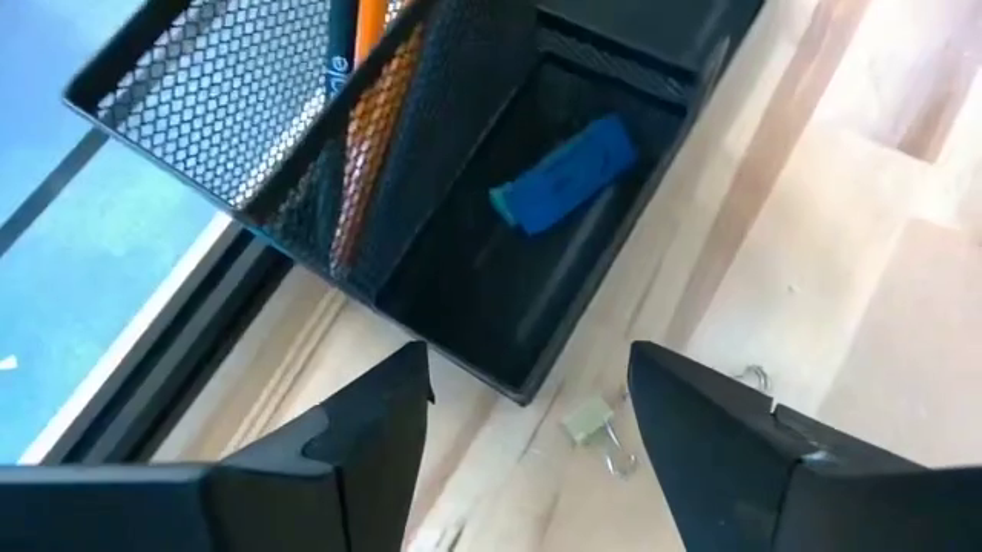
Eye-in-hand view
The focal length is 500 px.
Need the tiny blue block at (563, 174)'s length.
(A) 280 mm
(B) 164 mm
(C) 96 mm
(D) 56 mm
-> D
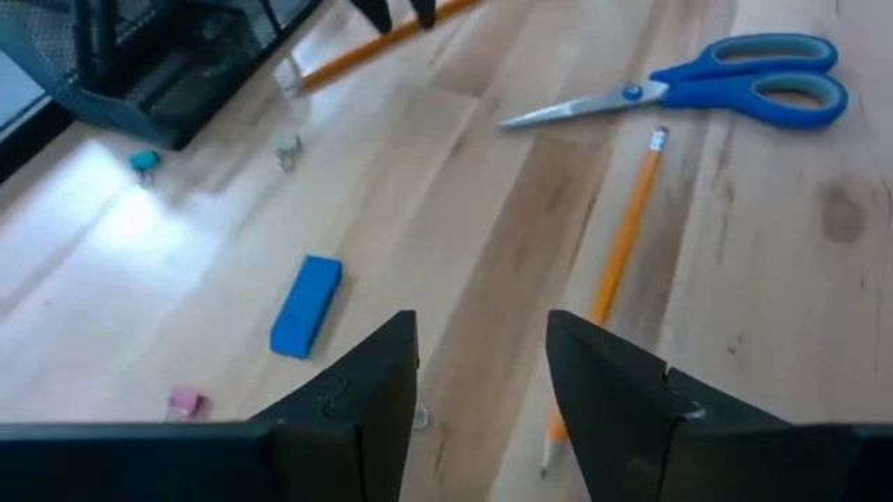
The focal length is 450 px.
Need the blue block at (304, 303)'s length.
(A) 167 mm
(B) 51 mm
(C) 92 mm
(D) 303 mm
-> B
